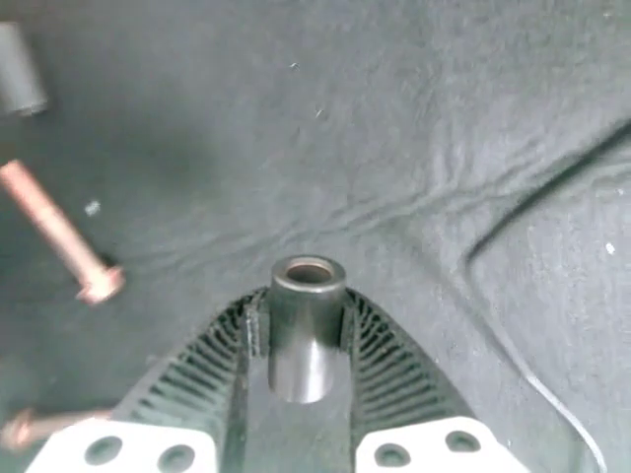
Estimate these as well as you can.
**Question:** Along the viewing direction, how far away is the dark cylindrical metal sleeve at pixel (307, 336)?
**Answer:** about 117 millimeters

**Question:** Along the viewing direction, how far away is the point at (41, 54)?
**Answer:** about 207 millimeters

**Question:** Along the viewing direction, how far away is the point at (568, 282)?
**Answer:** about 208 millimeters

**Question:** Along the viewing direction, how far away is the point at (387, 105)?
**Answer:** about 199 millimeters

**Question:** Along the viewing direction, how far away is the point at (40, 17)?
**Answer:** about 204 millimeters

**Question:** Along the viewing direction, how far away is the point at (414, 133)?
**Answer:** about 199 millimeters

